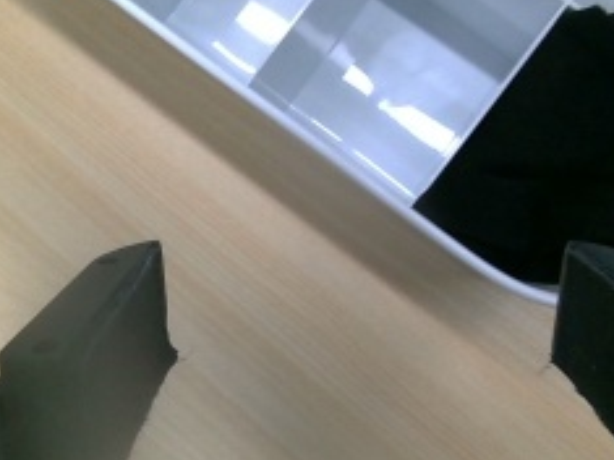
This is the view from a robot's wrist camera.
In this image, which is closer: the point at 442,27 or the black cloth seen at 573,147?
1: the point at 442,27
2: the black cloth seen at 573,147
2

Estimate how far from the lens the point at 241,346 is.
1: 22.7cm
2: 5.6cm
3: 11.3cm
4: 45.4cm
1

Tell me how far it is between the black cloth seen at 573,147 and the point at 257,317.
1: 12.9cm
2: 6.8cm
1

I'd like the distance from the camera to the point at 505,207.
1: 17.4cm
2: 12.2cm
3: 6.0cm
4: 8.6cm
1

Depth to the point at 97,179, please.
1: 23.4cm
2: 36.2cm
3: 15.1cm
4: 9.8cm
1

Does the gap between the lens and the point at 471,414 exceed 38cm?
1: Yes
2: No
2

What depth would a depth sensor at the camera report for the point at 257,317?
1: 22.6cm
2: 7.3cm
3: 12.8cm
1

